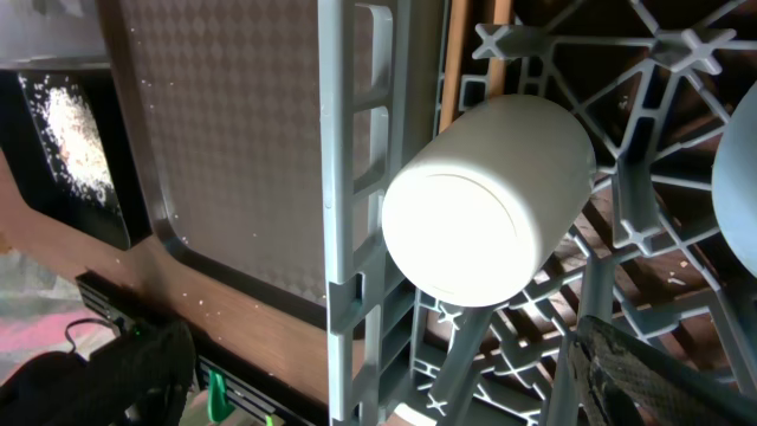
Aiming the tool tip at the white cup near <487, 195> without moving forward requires 0.034m right and 0.027m up.
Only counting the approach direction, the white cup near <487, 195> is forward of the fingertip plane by 0.036m.
